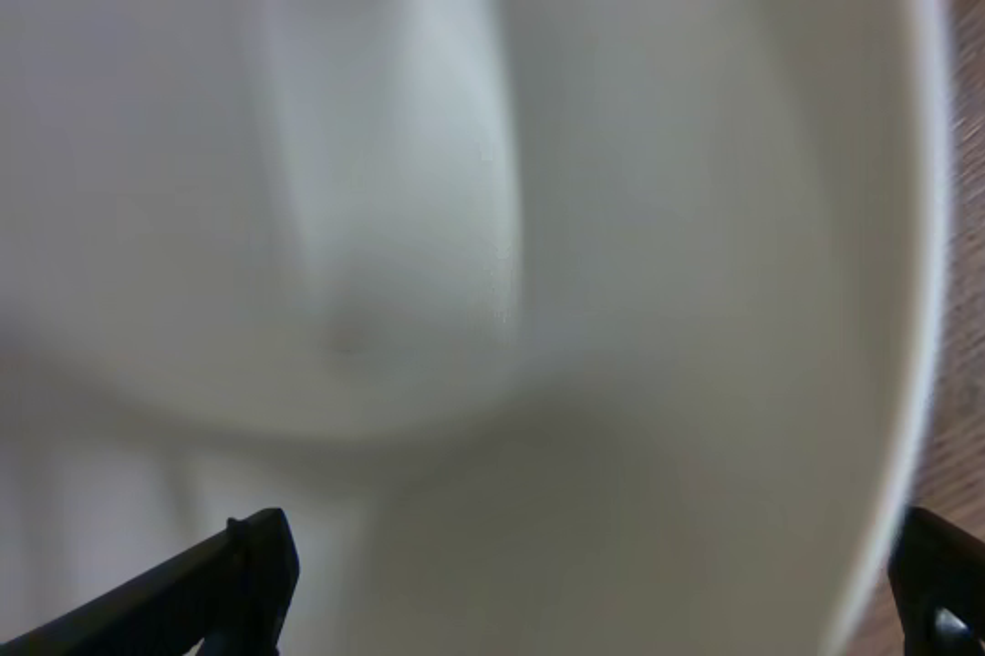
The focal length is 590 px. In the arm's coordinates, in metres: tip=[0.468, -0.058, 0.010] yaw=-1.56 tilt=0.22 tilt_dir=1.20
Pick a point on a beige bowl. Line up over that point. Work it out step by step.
Beige bowl: pixel (602, 367)
Spot straight below the gripper: (596, 484)
Gap right in the picture ≈ 0.001 m
Gap up in the picture ≈ 0.024 m
Picture right, in the arm's axes = (cos(yaw), sin(yaw)) = (cos(-1.56), sin(-1.56)) = (0.011, -1.000)
Picture up, in the arm's axes = (-sin(yaw), cos(yaw)) = (1.000, 0.011)
Move = gap right * picture right + gap up * picture up = 0.001 * (0.011, -1.000) + 0.024 * (1.000, 0.011) = (0.024, -0.001) m
Target = tip + move = (0.468, -0.058) + (0.024, -0.001) = (0.492, -0.059) m
Distance to move = sqrt(0.024^2 + (-0.001)^2) = 0.024 m
Lined up to begin with (within 0.02 m)? 0.024 >= 0.02, so no
